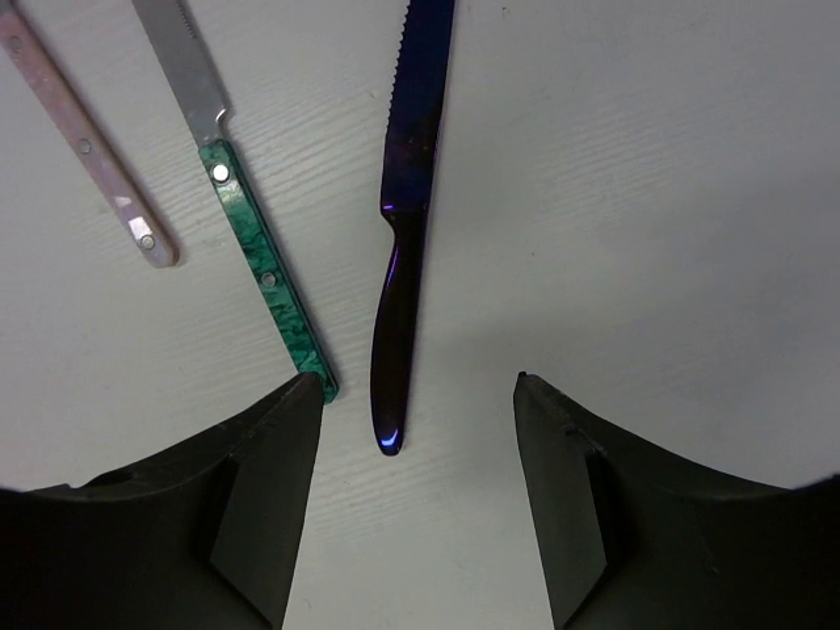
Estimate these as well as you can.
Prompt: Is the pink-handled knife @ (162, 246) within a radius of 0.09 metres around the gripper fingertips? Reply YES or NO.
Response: NO.

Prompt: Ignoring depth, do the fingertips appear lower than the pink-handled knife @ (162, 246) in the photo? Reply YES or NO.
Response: YES.

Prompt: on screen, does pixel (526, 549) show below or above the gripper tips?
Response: Below.

